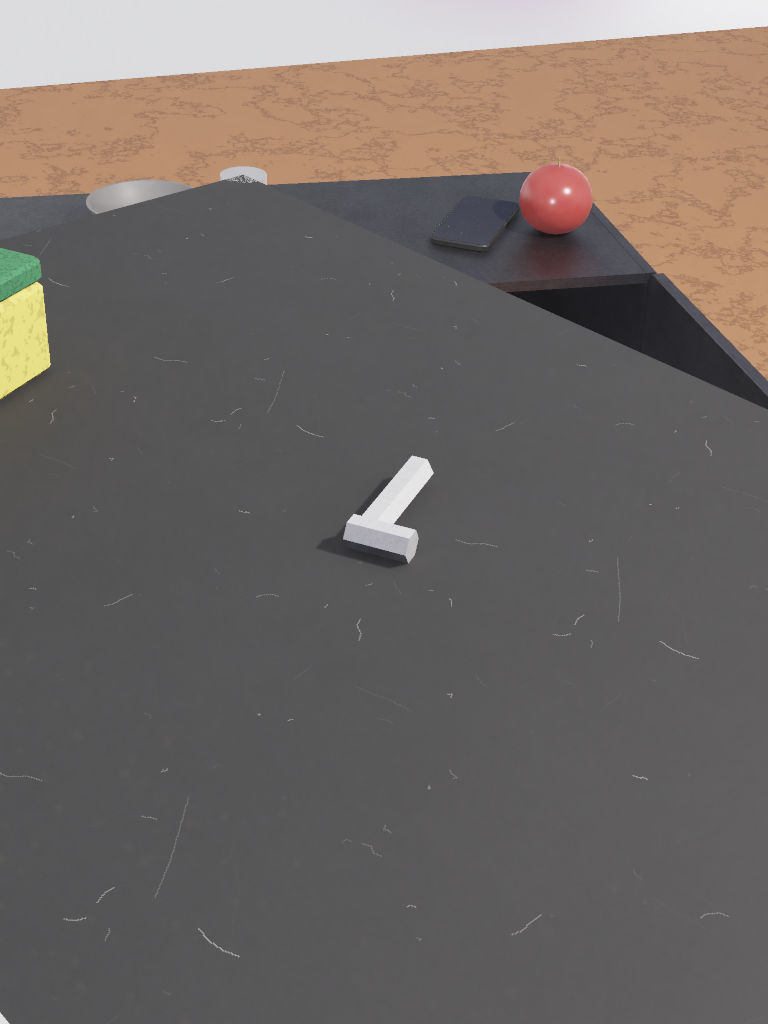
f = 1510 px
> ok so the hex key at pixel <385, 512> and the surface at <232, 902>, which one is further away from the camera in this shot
the hex key at pixel <385, 512>
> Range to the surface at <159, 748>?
~0.274 metres
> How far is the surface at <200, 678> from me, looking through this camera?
~0.292 metres
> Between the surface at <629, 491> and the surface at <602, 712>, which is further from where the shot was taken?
the surface at <629, 491>
